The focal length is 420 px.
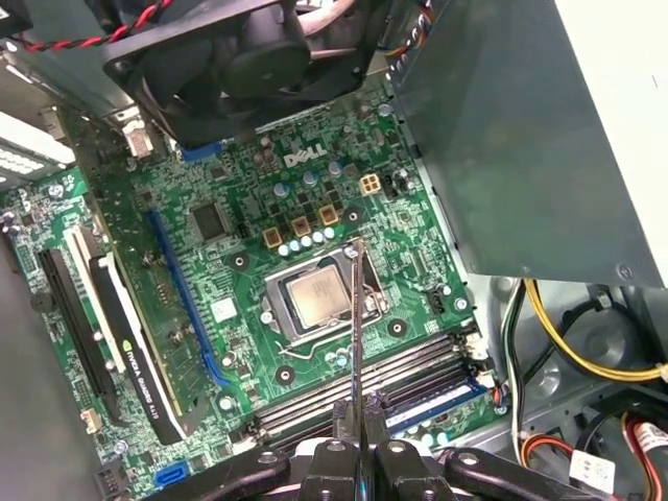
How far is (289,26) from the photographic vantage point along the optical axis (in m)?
0.14

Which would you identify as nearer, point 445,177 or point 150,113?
point 150,113

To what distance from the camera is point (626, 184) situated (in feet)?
0.41

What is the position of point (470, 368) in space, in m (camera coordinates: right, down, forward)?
(0.083, 0.068, 0.250)

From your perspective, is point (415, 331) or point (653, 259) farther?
point (415, 331)

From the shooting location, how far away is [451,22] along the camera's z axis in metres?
0.18

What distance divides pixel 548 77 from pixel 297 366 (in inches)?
7.74

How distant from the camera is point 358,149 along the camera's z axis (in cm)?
26.0

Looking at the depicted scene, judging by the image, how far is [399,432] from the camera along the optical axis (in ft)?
0.79

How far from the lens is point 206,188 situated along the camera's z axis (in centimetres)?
25.2

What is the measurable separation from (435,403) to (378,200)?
0.13 m

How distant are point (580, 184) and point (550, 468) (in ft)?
0.58

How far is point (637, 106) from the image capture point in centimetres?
12.4

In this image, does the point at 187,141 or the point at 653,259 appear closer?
the point at 653,259

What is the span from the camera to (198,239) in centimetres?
25.1

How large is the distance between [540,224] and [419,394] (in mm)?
130

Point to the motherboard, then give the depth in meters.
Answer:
(252, 199), 0.254 meters

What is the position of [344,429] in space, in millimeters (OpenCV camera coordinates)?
(4, 54, 129)
